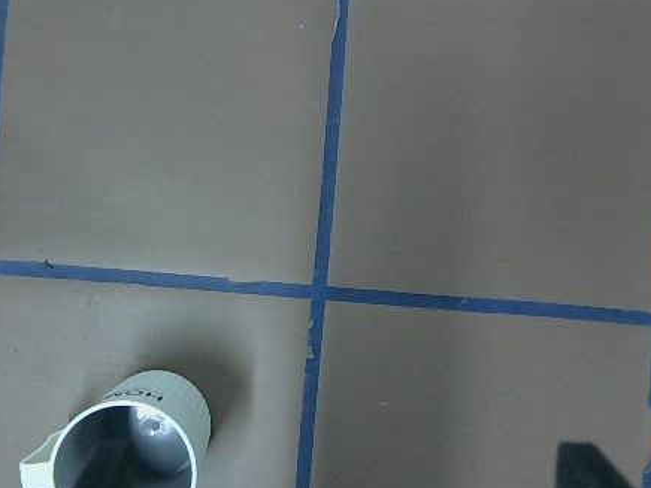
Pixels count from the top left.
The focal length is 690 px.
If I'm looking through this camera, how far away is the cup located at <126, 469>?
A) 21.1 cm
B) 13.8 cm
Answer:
B) 13.8 cm
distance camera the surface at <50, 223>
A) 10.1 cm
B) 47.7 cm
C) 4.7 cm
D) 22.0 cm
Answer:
B) 47.7 cm
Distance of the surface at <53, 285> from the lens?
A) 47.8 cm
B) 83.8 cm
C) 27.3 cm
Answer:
A) 47.8 cm
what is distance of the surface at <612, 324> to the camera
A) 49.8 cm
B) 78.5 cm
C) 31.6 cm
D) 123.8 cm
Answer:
A) 49.8 cm
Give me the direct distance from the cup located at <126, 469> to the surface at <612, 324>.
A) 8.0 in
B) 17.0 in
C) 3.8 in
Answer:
B) 17.0 in
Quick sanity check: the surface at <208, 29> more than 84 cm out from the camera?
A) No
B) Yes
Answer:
A) No
